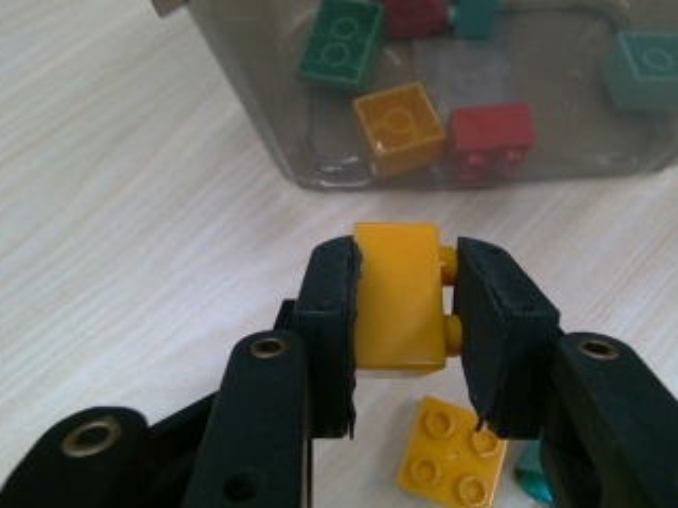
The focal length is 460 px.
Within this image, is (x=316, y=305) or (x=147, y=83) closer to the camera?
(x=316, y=305)

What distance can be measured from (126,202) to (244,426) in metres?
0.20

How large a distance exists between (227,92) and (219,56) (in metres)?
0.12

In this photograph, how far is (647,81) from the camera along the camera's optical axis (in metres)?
0.14

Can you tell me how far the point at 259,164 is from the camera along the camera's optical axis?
0.759 feet

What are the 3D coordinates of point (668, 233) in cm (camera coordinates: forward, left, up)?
(19.6, -14.7, 0.9)

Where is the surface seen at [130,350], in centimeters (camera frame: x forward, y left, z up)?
(19.9, 8.8, -4.1)

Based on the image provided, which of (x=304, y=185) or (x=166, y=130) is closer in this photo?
(x=304, y=185)

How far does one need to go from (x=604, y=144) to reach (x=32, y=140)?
0.913 ft

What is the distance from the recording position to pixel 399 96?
14.7cm

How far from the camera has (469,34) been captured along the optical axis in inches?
4.77

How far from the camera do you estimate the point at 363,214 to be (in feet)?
0.70

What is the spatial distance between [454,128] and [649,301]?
0.11m

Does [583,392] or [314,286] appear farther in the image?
[314,286]

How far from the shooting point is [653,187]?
0.675 feet

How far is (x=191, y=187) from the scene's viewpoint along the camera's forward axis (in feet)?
0.75

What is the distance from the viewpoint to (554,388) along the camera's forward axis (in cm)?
7.1

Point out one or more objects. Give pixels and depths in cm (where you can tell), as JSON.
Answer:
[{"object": "yellow brick", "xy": [399, 295], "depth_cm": 10.1}, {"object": "counter", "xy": [77, 212], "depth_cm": 23.0}, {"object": "clear bin", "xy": [596, 128]}]
